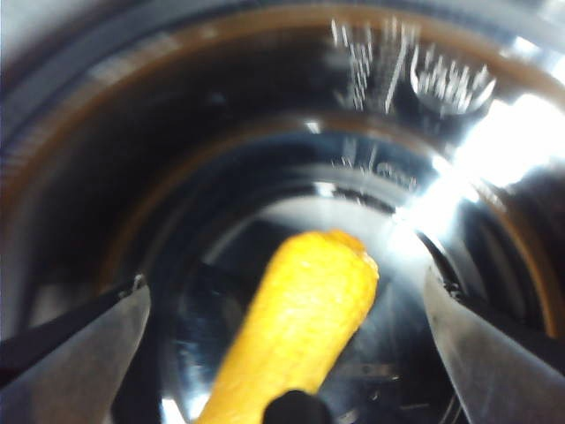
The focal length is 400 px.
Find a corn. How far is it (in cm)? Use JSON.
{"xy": [300, 318], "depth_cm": 13.9}
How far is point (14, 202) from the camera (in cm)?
12.3
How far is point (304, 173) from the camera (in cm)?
18.7
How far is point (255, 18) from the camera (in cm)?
13.3
